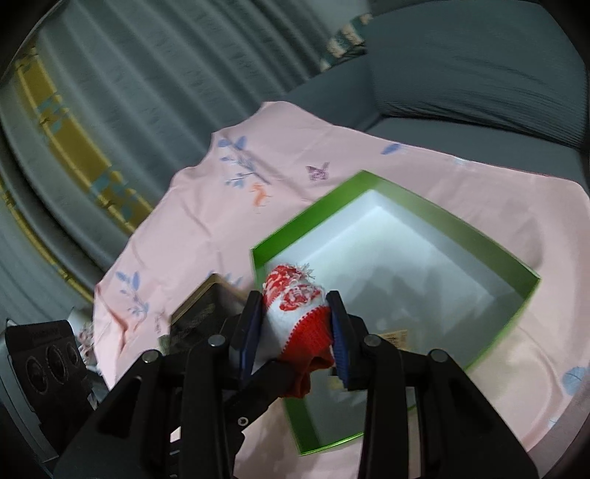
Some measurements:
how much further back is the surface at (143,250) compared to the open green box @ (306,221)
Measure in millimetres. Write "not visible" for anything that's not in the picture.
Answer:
284
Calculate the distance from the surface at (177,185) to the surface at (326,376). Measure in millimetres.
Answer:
648
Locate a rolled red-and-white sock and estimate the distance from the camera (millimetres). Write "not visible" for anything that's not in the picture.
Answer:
(295,313), 95 mm
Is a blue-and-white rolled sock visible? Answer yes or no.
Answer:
No.
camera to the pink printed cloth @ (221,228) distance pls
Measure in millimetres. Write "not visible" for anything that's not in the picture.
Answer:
584
